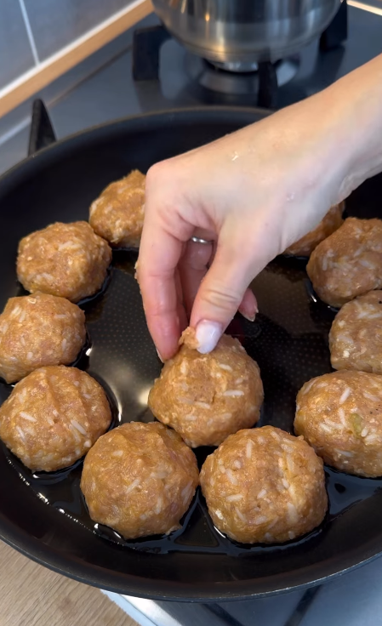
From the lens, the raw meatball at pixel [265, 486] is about 364 mm away.
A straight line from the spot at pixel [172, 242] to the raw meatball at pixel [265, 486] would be 118 mm long.
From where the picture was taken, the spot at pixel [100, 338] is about 447 mm away.
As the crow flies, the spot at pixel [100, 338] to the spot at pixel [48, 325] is 35 mm.
